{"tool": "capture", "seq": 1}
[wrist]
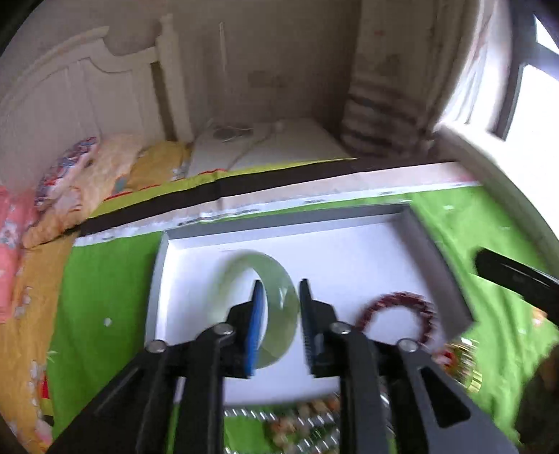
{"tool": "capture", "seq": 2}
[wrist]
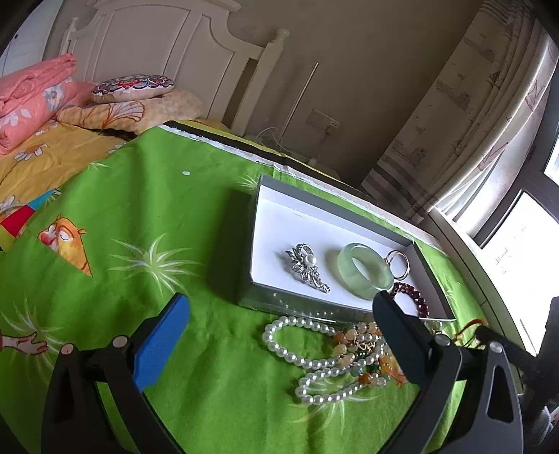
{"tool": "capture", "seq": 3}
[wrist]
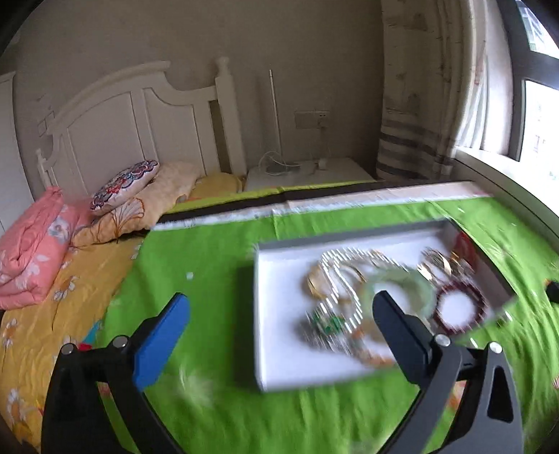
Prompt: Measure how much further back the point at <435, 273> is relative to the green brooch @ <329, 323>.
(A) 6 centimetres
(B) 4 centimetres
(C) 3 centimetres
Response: B

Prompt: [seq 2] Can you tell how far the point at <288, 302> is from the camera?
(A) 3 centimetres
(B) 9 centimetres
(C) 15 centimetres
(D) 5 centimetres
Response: C

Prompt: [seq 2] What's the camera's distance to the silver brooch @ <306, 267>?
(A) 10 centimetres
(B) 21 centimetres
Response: B

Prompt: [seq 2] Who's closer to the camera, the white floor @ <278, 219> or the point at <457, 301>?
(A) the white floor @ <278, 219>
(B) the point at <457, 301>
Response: A

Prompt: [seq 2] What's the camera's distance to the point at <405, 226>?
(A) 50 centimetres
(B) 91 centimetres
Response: A

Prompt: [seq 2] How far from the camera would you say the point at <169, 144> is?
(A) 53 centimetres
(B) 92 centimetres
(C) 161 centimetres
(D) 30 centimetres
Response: D

